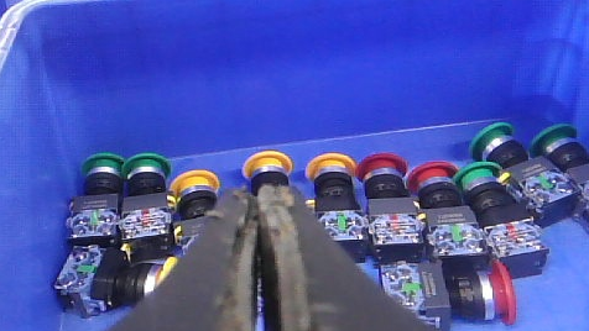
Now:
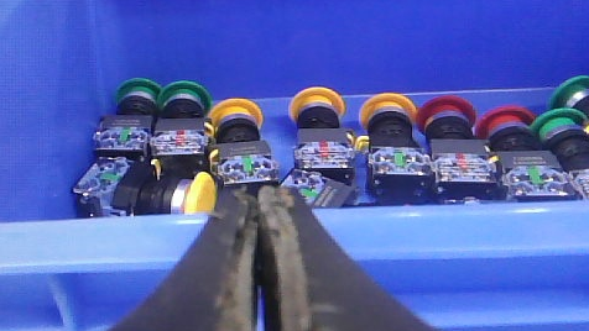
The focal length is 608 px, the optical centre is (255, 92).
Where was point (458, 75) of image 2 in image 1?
[392, 119]
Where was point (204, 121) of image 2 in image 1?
[167, 195]
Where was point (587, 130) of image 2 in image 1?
[500, 179]
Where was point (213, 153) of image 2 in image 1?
[177, 230]
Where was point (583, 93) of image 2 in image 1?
[499, 139]
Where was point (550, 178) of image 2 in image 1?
[468, 234]
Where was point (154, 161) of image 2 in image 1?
[124, 246]
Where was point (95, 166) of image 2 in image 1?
[71, 257]
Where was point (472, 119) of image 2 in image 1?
[404, 171]
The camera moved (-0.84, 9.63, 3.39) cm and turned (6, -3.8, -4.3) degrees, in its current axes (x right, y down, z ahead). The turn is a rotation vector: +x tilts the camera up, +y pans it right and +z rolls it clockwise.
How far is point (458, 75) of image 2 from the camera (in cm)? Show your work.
In image 1: (392, 119)
Lens distortion: small
With the camera's turn undone = (392, 119) rotated by (-6, 3.8, 4.3) degrees = (432, 196)
Disparity in y = 196 - 75 = 121 px
Pixels from centre = 196 - 92 = 104 px
Depth = (focal length * move down - pixels from centre * move ahead) / disparity = (608 * 9.63 - 104 * 3.39) / 121 = (5855.04 - 352.56) / 121 = 5502.48 / 121 = 45.5 cm
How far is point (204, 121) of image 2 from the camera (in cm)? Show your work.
In image 1: (167, 195)
Lens distortion: small
With the camera's turn undone = (167, 195) rotated by (-6, 3.8, 4.3) degrees = (196, 255)
Disparity in y = 255 - 121 = 134 px
Pixels from centre = 255 - 92 = 163 px
Depth = (focal length * move down - pixels from centre * move ahead) / disparity = (608 * 9.63 - 163 * 3.39) / 134 = (5855.04 - 552.57) / 134 = 5302.47 / 134 = 39.6 cm
